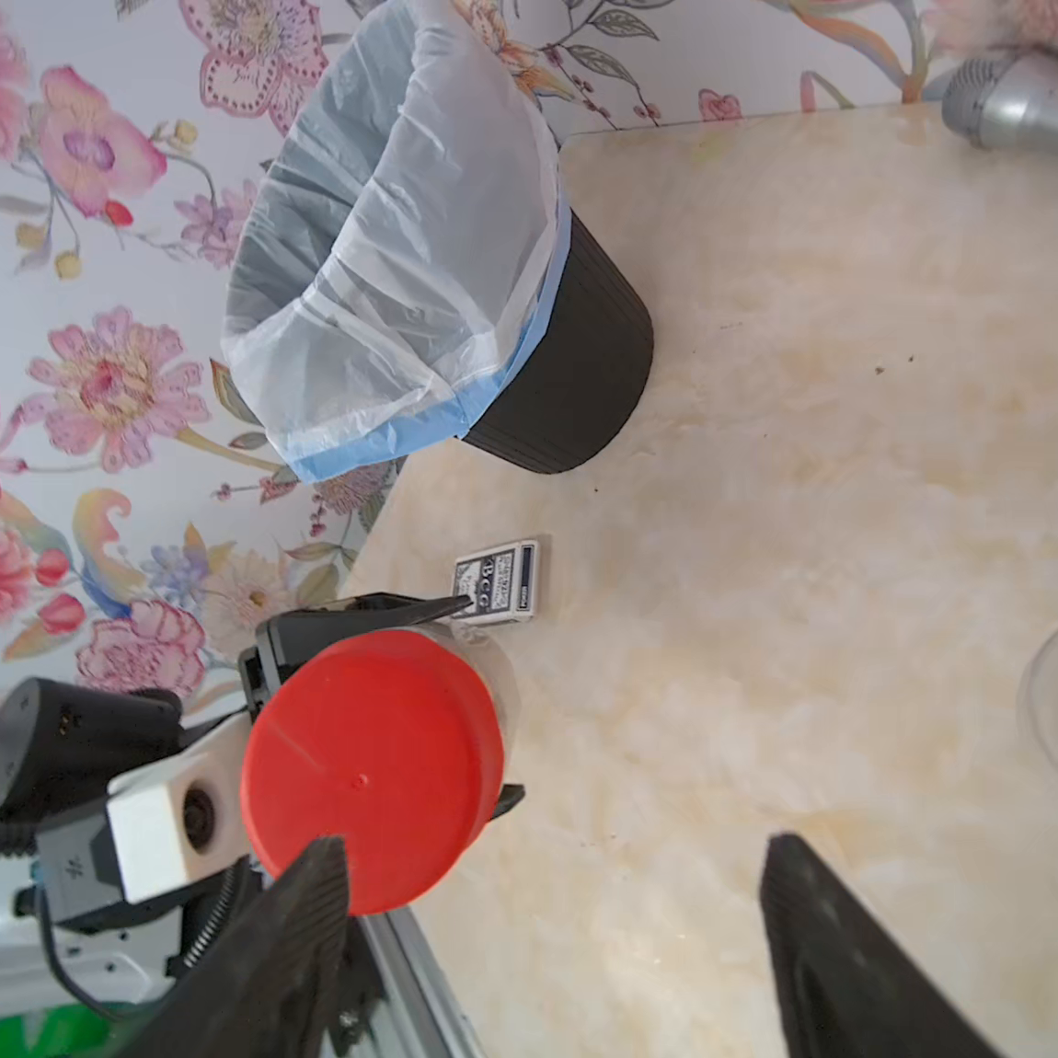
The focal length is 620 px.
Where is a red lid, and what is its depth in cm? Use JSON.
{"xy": [373, 761], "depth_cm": 17.0}
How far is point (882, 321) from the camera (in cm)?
40.7
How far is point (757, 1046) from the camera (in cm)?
33.2
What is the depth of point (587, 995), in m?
0.40
